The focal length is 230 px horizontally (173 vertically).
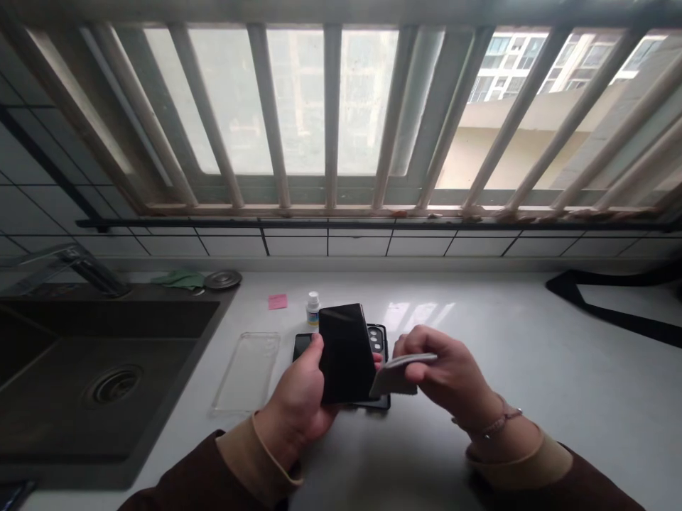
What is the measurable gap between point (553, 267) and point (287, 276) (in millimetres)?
692

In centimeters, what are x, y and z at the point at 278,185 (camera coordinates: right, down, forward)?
(-12.7, -18.7, 45.2)

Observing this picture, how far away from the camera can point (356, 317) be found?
344mm

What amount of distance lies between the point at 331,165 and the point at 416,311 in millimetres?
439

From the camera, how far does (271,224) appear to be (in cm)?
50.5

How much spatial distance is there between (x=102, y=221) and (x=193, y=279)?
24.9cm

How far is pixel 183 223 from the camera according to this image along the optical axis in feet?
1.598

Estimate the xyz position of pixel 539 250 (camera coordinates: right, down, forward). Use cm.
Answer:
(51.0, -1.8, 61.5)

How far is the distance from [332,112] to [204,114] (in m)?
0.207

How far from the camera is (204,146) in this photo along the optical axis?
5.255m

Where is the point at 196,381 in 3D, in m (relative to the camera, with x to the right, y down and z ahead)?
(-0.222, 0.258, 0.336)

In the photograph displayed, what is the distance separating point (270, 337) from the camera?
0.415m

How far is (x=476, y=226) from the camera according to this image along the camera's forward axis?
1.750 ft

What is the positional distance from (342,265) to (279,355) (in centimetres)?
29.4

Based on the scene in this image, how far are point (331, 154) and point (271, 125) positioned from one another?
115mm

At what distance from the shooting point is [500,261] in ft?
1.969

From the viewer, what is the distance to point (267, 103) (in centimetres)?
36.2

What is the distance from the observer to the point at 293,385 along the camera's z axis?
0.830 ft
